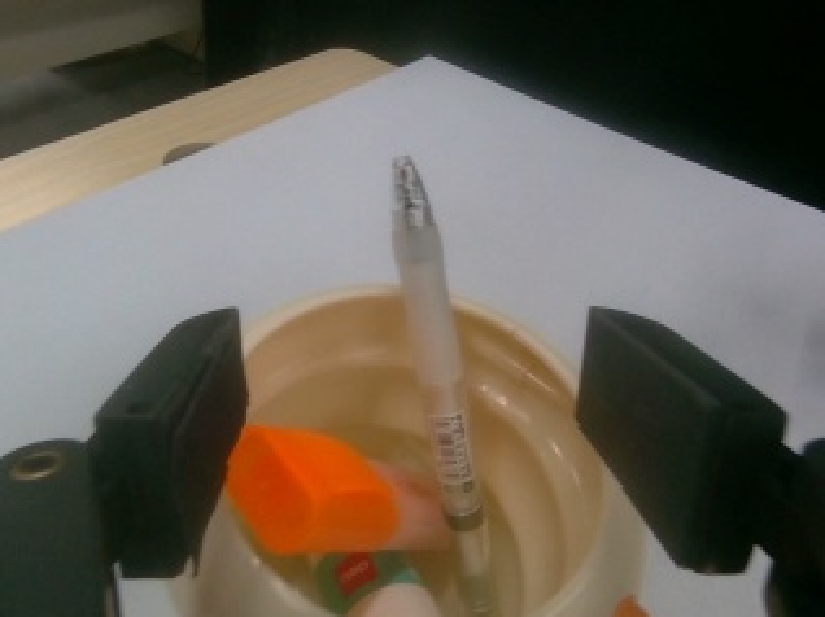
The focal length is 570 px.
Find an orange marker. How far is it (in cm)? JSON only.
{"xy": [325, 501], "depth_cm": 10.0}
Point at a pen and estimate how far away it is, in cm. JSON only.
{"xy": [416, 239], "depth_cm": 12.6}
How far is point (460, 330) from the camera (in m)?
0.149
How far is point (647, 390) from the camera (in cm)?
8.0
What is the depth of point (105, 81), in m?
1.720
